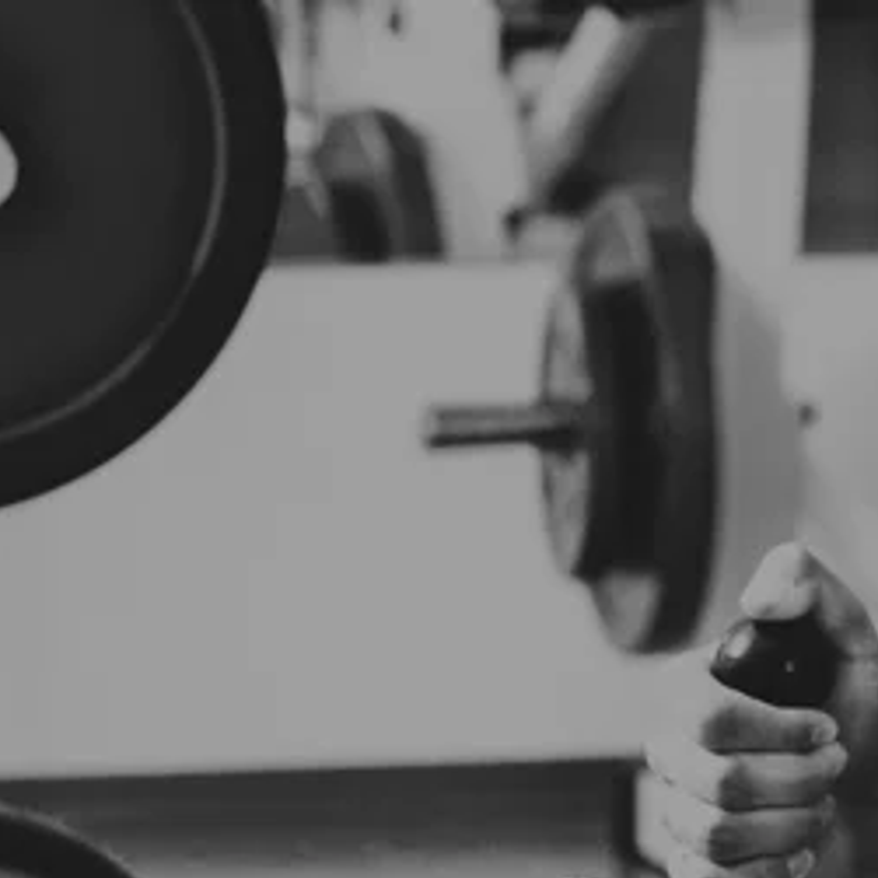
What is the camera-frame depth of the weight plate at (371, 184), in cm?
558.0
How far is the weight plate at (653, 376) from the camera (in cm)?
389.2
